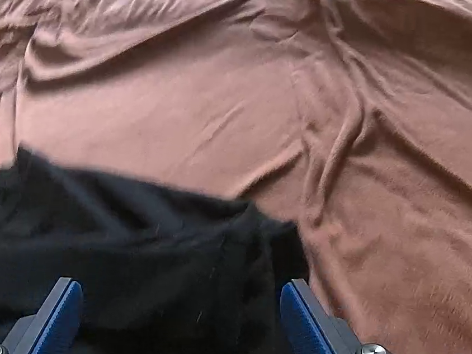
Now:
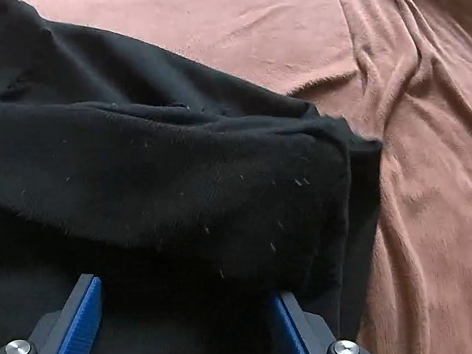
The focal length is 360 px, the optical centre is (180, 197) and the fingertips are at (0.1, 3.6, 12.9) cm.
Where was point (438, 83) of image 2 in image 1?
[384, 133]
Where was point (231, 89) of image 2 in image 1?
[192, 203]
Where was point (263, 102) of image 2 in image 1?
[214, 209]
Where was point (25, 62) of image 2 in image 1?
[47, 205]
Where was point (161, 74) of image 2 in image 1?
[142, 200]
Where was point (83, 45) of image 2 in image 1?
[85, 185]
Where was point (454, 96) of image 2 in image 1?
[400, 141]
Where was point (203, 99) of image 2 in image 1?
[173, 215]
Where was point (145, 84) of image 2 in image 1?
[127, 207]
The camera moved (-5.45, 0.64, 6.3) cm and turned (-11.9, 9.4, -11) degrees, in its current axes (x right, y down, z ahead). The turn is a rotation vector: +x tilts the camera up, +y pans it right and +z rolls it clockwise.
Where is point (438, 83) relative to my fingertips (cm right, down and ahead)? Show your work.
In image 1: (384, 133)
Lens distortion: too large to triangulate
Depth ≈ 20.1 cm
Right of the camera ≈ 18.7 cm
Down from the camera ≈ -8.3 cm
Offset = (right, down, depth) - fingertips = (18.7, -8.3, 20.1) - (0.1, 3.6, 12.9) = (18.6, -11.9, 7.2) cm
Would the fingertips close on that exact spot? no
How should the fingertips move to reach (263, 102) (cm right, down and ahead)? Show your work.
In image 1: (214, 209)
Lens distortion: small
Corrected for the turn = (214, 209) rotated by (11.9, -9.4, 11) degrees = (159, 135)
Parallax in x = 159 - 263 = -104 px
Pixels from centre = 159 - 180 = -21 px
Depth = (focal length × move right - pixels from centre × move ahead) / parallax = (360 × (-5.45) - (-21) × 6.3) / (-104) = (-1962 - (-132.3)) / (-104) = -1829.7 / (-104) = 17.6 cm
Right of the camera ≈ 4.3 cm
Down from the camera ≈ -4.9 cm
Offset = (right, down, depth) - fingertips = (4.3, -4.9, 17.6) - (0.1, 3.6, 12.9) = (4.2, -8.5, 4.7) cm
Would the fingertips close on that exact spot? no
